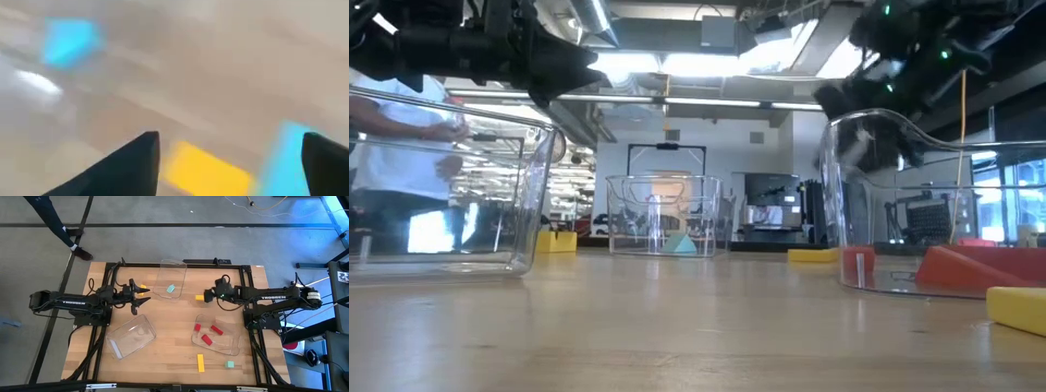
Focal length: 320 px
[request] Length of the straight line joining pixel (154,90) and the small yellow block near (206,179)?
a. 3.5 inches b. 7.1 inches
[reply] a
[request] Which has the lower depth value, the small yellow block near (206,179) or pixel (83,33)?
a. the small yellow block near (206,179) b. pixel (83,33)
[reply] a
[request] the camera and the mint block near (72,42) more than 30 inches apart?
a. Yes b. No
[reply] b
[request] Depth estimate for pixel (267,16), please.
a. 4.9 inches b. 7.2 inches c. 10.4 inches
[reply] c
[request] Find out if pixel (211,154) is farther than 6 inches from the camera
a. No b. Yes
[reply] b
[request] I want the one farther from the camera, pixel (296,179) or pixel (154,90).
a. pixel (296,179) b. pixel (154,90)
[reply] b
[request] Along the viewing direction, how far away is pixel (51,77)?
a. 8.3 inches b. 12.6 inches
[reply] b
